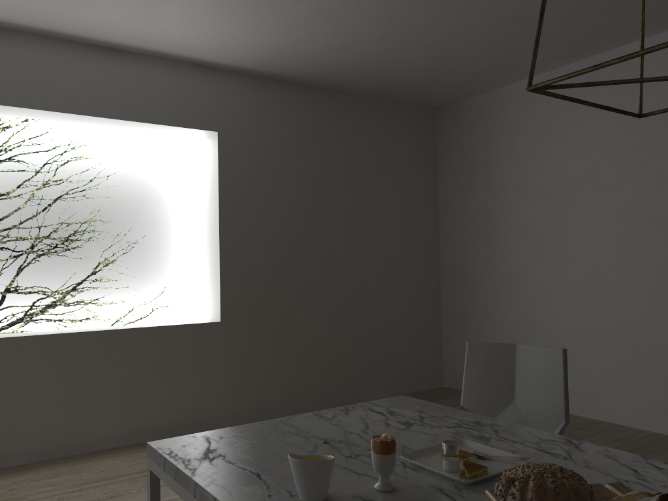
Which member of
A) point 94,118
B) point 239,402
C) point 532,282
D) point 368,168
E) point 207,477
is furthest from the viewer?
point 368,168

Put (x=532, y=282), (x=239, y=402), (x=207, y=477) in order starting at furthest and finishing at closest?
(x=532, y=282) → (x=239, y=402) → (x=207, y=477)

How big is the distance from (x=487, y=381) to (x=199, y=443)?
108cm

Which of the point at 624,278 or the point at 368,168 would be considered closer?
the point at 624,278

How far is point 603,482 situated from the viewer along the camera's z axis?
115 cm

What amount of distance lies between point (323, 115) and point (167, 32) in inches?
54.8

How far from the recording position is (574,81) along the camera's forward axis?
3901 millimetres

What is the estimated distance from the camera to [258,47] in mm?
3513

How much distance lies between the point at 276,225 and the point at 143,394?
1407mm

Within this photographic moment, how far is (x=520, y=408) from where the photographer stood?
200 centimetres

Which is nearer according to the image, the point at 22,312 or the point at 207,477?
the point at 207,477

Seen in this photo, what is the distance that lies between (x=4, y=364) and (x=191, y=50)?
6.85 feet

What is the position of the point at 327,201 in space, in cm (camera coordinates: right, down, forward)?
(-5, -37, 432)

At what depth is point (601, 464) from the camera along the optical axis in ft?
4.11

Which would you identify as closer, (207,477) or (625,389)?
(207,477)

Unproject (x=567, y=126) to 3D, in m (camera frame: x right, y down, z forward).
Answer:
(1.59, -0.85, 3.94)

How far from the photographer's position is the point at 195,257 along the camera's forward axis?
415 centimetres

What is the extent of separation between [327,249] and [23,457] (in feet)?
7.57

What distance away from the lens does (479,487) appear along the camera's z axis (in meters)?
1.14

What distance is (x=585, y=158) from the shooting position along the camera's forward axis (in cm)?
383

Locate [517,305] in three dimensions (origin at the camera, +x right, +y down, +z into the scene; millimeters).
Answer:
(1360, 408, 4283)

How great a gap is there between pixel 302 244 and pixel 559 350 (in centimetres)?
249

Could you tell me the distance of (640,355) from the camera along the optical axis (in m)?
3.53
